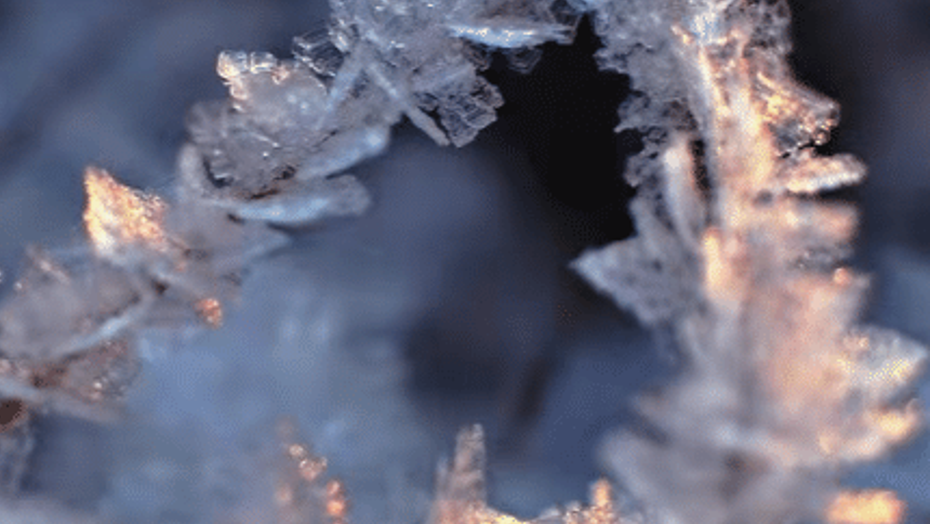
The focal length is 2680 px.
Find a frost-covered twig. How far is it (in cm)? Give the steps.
Location: (691, 180)
Edges: (94, 172), (846, 232)
Size in the image = sqrt((846 - 94)^2 + (232 - 172)^2) = 754 px
Actual size ≈ 1.6 cm
Depth = focal length * actual size / size in the image = 2680 * 1.6 / 754 = 5.7 cm
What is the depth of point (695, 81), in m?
0.06
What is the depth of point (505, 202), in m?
0.06
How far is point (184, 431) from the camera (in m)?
0.06
